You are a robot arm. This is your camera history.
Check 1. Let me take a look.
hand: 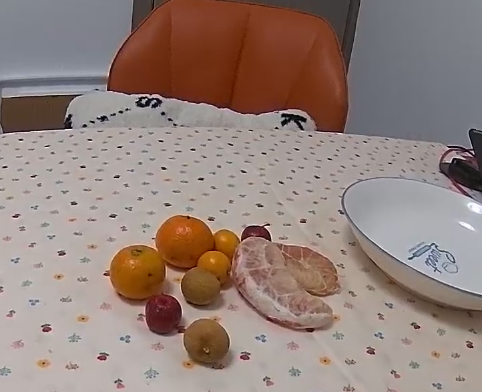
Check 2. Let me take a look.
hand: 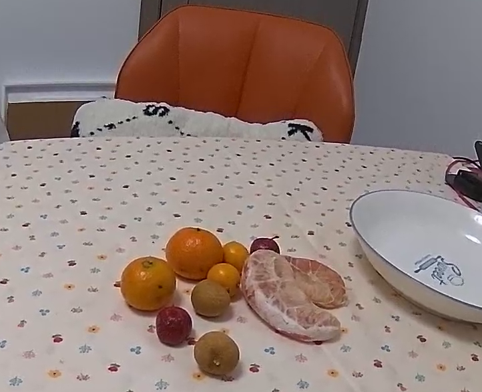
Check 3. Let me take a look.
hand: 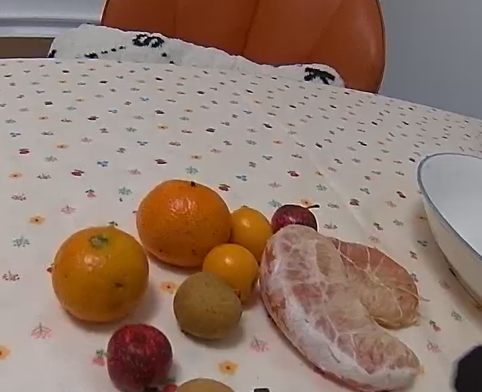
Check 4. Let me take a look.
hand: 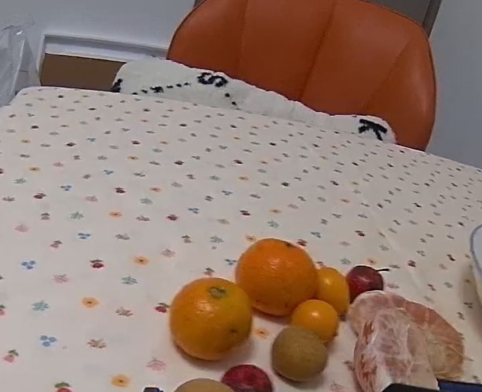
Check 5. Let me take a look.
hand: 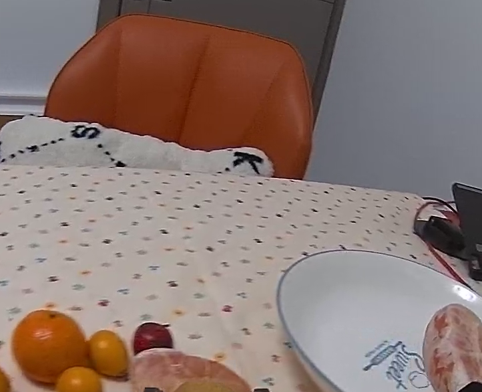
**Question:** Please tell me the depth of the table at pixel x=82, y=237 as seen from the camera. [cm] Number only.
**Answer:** 40.4

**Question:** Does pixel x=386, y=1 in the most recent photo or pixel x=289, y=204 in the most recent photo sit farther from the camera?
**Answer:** pixel x=386, y=1 in the most recent photo

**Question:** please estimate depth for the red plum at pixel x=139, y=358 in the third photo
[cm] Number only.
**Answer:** 16.0

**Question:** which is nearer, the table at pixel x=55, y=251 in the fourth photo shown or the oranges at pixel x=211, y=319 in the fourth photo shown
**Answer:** oranges

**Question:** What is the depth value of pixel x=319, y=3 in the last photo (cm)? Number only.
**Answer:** 181.6

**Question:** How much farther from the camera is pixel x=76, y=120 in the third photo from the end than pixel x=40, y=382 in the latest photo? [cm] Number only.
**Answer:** 10.8

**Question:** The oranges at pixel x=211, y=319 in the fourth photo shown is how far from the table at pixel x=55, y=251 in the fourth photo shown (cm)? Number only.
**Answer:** 11.0

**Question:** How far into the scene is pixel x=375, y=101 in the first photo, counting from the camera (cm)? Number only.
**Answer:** 187.2

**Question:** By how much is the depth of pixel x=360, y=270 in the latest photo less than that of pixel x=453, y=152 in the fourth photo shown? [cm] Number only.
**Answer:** 122.6

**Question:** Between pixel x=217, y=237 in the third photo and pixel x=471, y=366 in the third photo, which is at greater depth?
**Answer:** pixel x=217, y=237 in the third photo

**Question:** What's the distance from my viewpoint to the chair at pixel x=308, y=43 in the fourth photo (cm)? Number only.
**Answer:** 89.2

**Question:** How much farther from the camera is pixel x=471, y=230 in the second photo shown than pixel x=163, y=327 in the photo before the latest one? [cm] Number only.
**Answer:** 26.1

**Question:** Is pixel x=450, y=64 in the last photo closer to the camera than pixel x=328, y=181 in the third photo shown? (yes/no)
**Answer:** No.

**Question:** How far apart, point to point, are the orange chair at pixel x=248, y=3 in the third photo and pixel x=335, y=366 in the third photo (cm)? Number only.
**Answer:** 78.2

